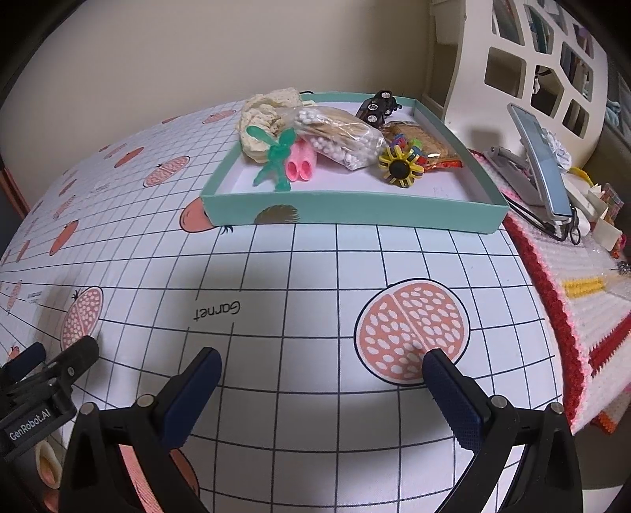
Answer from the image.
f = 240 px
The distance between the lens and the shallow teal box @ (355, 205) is 6 inches.
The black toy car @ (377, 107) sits 8 inches from the camera.
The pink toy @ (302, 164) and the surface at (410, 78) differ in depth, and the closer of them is the pink toy @ (302, 164).
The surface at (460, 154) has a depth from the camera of 8 inches.
